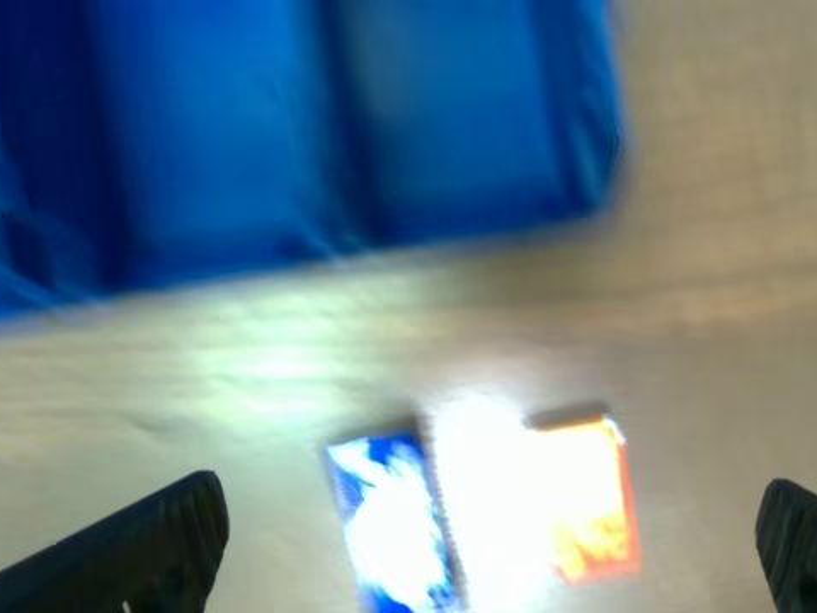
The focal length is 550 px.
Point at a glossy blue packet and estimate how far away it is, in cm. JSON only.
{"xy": [394, 521], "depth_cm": 25.1}
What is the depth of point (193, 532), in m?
0.091
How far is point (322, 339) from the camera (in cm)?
25.1
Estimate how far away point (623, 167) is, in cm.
26.4
